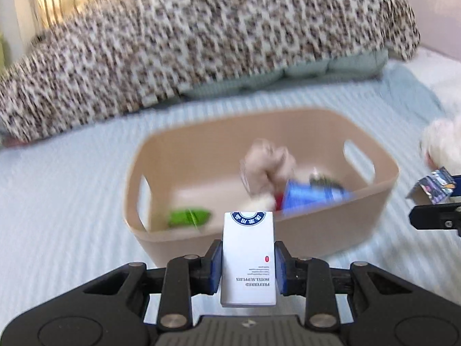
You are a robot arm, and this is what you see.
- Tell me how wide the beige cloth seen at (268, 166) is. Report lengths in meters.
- ~0.077 m.
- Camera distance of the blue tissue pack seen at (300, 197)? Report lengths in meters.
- ~0.325 m.
